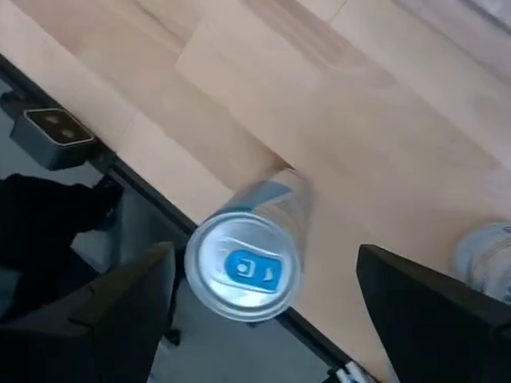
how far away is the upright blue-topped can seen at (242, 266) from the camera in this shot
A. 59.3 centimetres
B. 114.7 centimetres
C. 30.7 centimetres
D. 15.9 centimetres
D
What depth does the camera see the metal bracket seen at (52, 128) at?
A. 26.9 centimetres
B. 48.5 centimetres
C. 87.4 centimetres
A
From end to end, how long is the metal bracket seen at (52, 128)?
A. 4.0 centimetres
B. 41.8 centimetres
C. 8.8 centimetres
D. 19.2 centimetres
C
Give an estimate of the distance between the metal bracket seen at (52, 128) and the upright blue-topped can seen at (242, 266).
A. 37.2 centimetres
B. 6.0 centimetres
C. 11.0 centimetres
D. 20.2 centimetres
D
